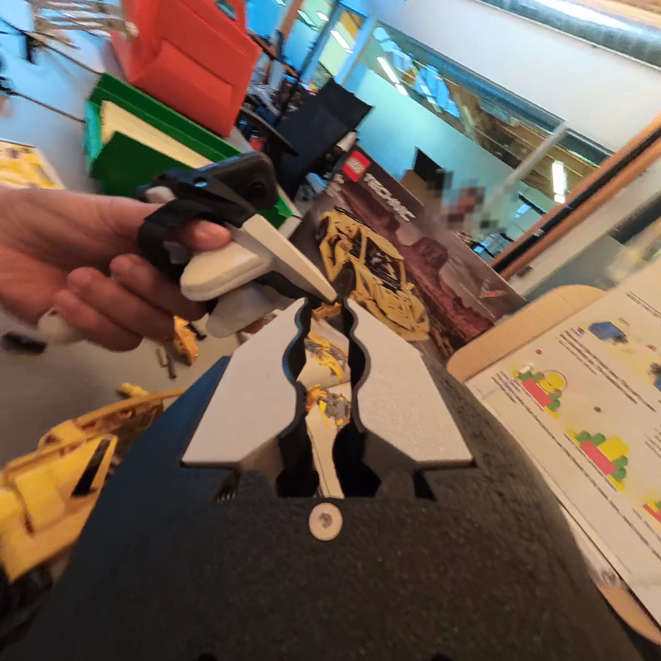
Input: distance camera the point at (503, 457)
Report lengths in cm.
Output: That's 6.4cm.
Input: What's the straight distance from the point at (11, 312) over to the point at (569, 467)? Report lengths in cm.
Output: roughly 51.4cm
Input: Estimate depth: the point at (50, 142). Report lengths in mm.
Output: Looks like 401mm.
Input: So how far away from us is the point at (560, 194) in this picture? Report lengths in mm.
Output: The camera is 3341mm from the point at (560, 194).
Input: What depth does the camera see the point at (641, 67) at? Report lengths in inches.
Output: Roughly 97.7in.
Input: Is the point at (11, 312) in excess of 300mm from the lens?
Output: nope
